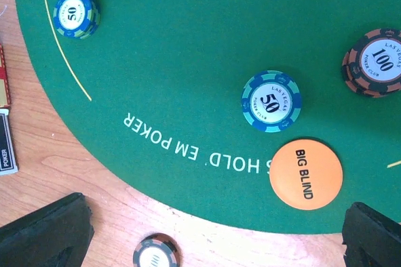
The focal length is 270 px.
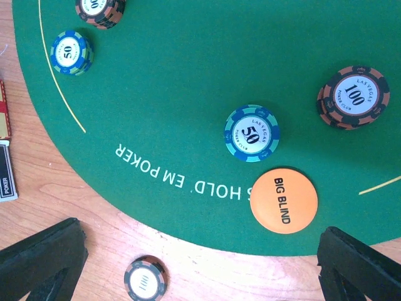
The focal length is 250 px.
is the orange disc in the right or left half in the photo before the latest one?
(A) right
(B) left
(A)
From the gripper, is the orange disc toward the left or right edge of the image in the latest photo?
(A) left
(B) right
(B)
